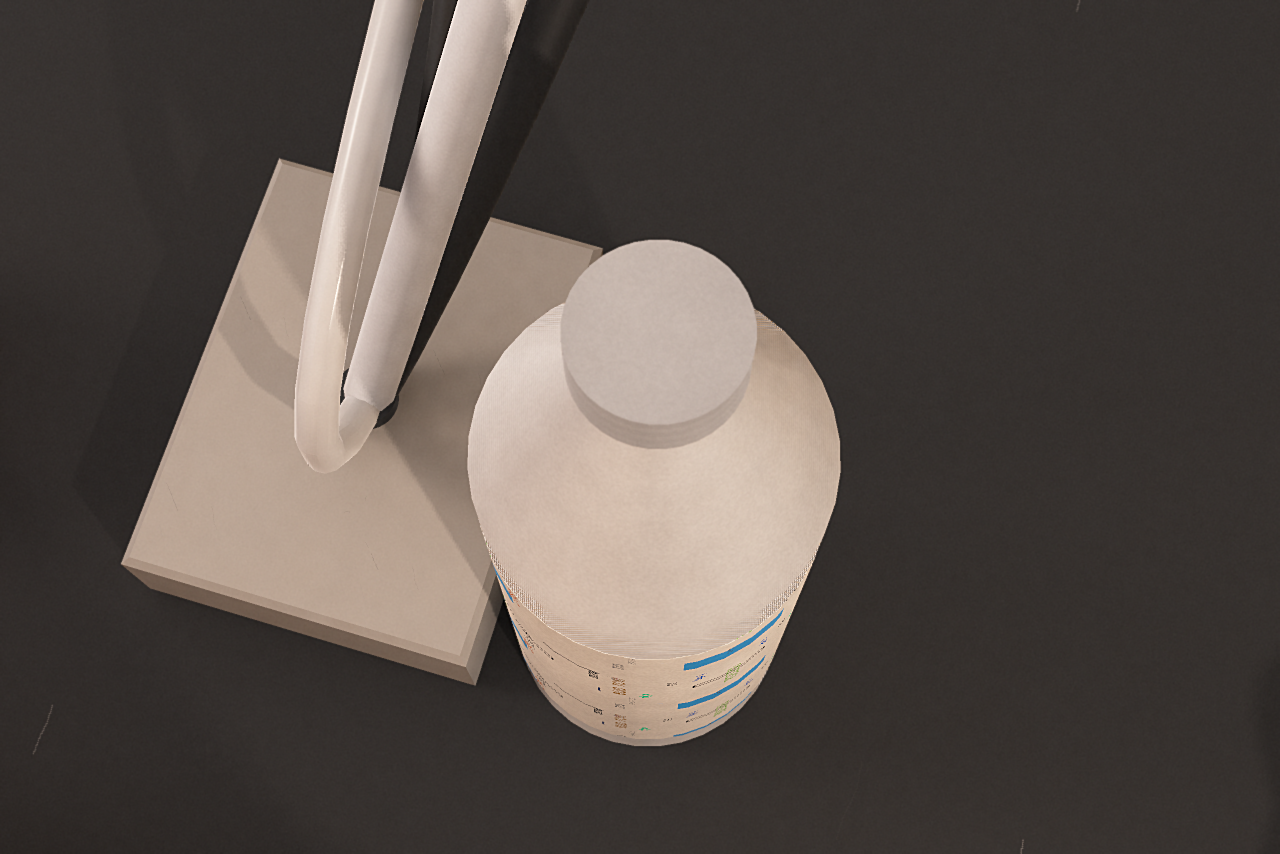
Prompt: What's the depth of the surface at x=222, y=572 in this frame? (Unit: millimeters)
Response: 458

Prompt: Length of the straight line joining the bottle at x=652, y=492 and the surface at x=913, y=81? (Unit: millimeters)
Response: 270

Prompt: Is the surface at x=443, y=57 in front of the bottle at x=652, y=492, as seen from the camera? Write 1 for yes and 0 for no.
Response: 0

Prompt: Distance of the surface at x=801, y=322 from the lens? (Unit: millimeters)
Response: 513

Prompt: So which is further, the surface at x=506, y=285 or the surface at x=654, y=278?
Response: surface at x=506, y=285

Prompt: In this picture, how far from the camera is the surface at x=913, y=81? (Unit: millimeters)
Response: 535

Prompt: In this picture, how far from the camera is the surface at x=87, y=844? (Unit: millimeters)
Response: 470

